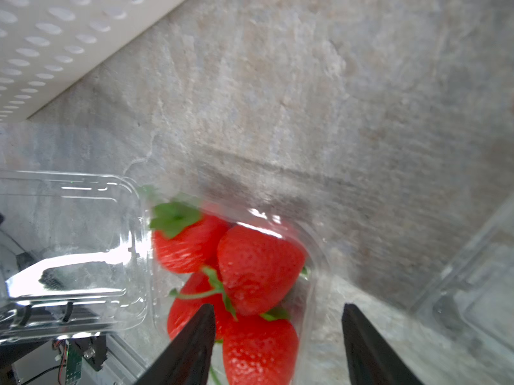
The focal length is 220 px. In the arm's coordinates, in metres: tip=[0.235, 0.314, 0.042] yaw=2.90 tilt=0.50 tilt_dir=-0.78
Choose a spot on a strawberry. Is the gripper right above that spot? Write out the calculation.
Strawberry: pixel (260, 261)
Spot straight below the gripper: (306, 278)
Offset right in the picture: about -0.014 m
Offset up in the picture: about 0.019 m
Picture right, in the arm's axes = (cos(yaw), sin(yaw)) = (cos(2.90), sin(2.90)) = (-0.971, 0.239)
Picture up, in the arm's axes = (-sin(yaw), cos(yaw)) = (-0.239, -0.971)
Move = offset right * picture right + offset up * picture up = -0.014 * (-0.971, 0.239) + 0.019 * (-0.239, -0.971) = (0.009, -0.022) m
New position = tip + move = (0.235, 0.314) + (0.009, -0.022) = (0.244, 0.292) m
Distance to move = sqrt(0.009^2 + (-0.022)^2) = 0.024 m
Lined up (within 0.02 m)? 0.024 >= 0.02, so no
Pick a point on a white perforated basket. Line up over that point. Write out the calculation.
White perforated basket: pixel (50, 39)
Spot straight below the gripper: (306, 278)
Offset right in the picture: about -0.132 m
Offset up in the picture: about 0.119 m
Picture right, in the arm's axes = (cos(yaw), sin(yaw)) = (cos(2.90), sin(2.90)) = (-0.971, 0.239)
Picture up, in the arm's axes = (-sin(yaw), cos(yaw)) = (-0.239, -0.971)
Move = offset right * picture right + offset up * picture up = -0.132 * (-0.971, 0.239) + 0.119 * (-0.239, -0.971) = (0.100, -0.147) m
New position = tip + move = (0.235, 0.314) + (0.100, -0.147) = (0.335, 0.167) m
Distance to move = sqrt(0.100^2 + (-0.147)^2) = 0.178 m
Already lined up (within 0.02 m)? 0.178 >= 0.02, so no
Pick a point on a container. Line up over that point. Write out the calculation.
Container: pixel (67, 246)
Spot straight below the gripper: (306, 278)
Offset right in the picture: about -0.283 m
Offset up in the picture: about -0.041 m (measured in the arm's xy plane; from this camera angle, the point appears above the landing spot)
Picture right, in the arm's axes = (cos(yaw), sin(yaw)) = (cos(2.90), sin(2.90)) = (-0.971, 0.239)
Picture up, in the arm's axes = (-sin(yaw), cos(yaw)) = (-0.239, -0.971)
Move = offset right * picture right + offset up * picture up = -0.283 * (-0.971, 0.239) + (-0.041) * (-0.239, -0.971) = (0.285, -0.028) m
New position = tip + move = (0.235, 0.314) + (0.285, -0.028) = (0.520, 0.286) m
Distance to move = sqrt(0.285^2 + (-0.028)^2) = 0.286 m
Already lined up (within 0.02 m)? 0.286 >= 0.02, so no
